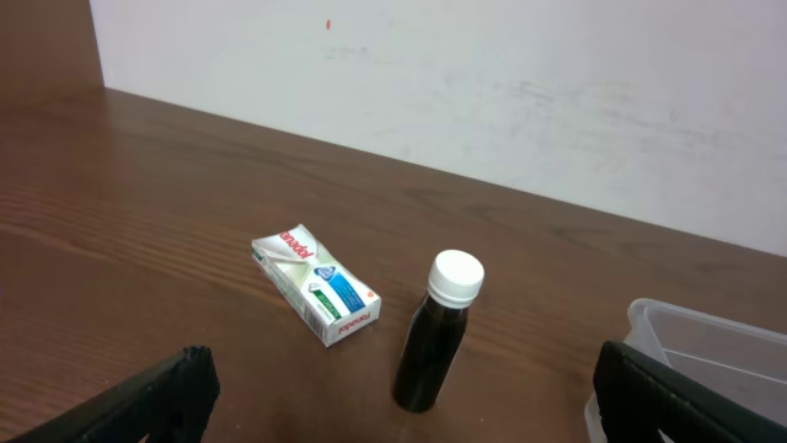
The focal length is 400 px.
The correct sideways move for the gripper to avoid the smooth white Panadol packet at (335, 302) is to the right.
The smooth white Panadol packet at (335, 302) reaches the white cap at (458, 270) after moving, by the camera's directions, 8 centimeters to the right, 3 centimeters up and 7 centimeters back.
